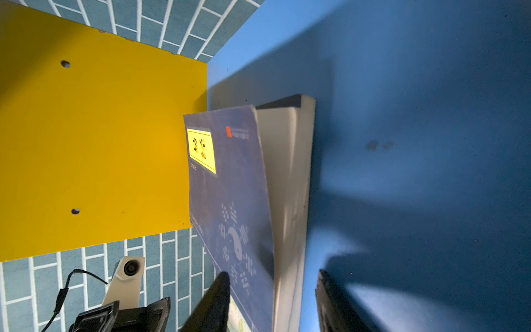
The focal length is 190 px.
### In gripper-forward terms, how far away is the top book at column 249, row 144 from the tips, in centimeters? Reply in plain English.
Projected onto the approach axis, the distance from the fingertips to the top book at column 249, row 144 comes to 2.5 centimeters.

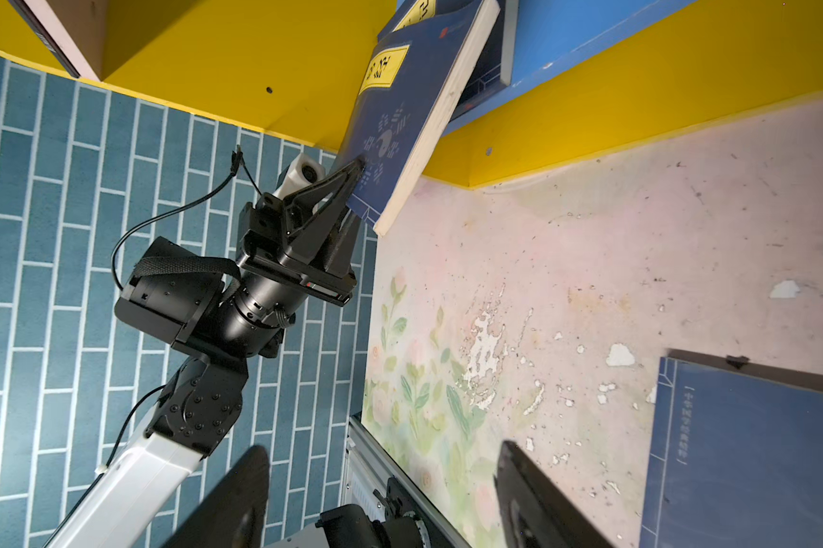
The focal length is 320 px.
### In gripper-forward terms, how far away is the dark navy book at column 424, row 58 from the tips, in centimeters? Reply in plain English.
Projected onto the approach axis, the distance from the fingertips to the dark navy book at column 424, row 58 comes to 17.9 centimeters.

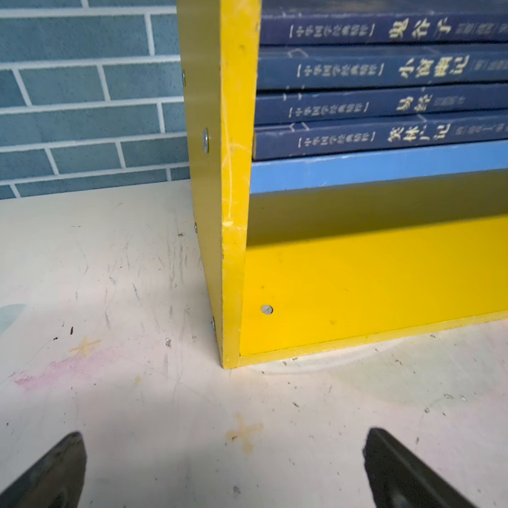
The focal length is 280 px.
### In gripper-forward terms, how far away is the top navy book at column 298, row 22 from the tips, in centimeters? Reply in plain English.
Projected onto the approach axis, the distance from the fingertips to the top navy book at column 298, row 22 comes to 5.8 centimeters.

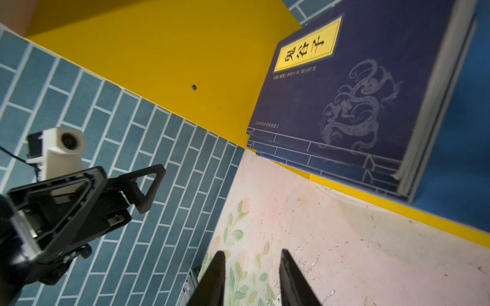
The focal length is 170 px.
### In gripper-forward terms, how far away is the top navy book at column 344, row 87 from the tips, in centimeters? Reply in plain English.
Projected onto the approach axis, the distance from the fingertips to the top navy book at column 344, row 87 comes to 9.5 centimeters.

